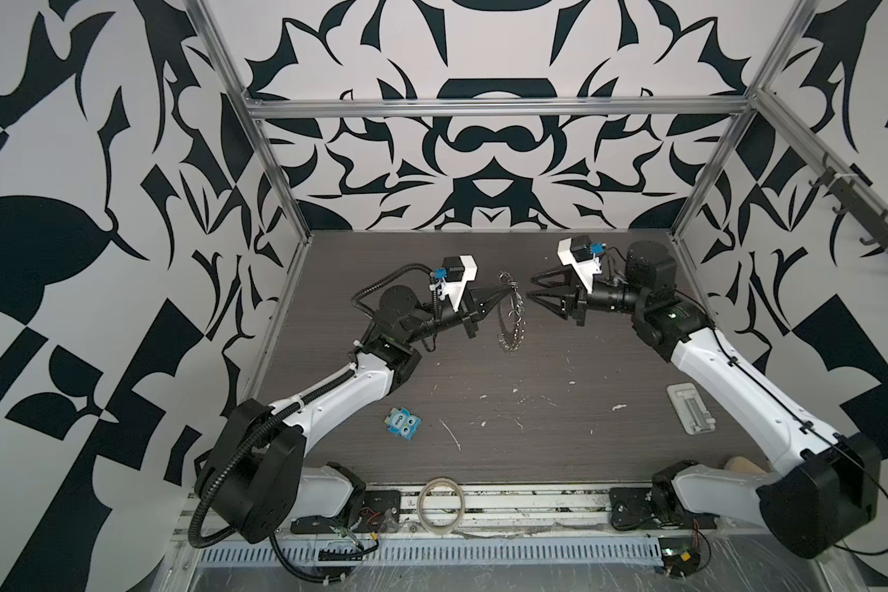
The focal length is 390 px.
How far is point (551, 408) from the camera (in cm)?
88.8
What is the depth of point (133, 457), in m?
0.665
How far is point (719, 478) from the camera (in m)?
0.579
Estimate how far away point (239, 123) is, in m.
0.951
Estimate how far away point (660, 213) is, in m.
1.222
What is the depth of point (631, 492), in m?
0.772
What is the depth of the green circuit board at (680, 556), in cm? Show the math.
Actual size: about 6.8 cm
Endpoints: (661, 556), (699, 556)
Size in the image = 699 - 661 = 38 px
Depth = focal length * actual size / size in the image = 390 * 6.8 / 38 = 69.8 cm
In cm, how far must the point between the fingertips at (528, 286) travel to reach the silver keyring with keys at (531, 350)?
33.4
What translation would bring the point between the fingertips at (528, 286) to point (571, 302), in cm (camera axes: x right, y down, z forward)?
6.0, 2.3, -5.9
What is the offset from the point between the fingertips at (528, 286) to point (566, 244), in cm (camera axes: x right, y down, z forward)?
4.7, -6.9, -8.0
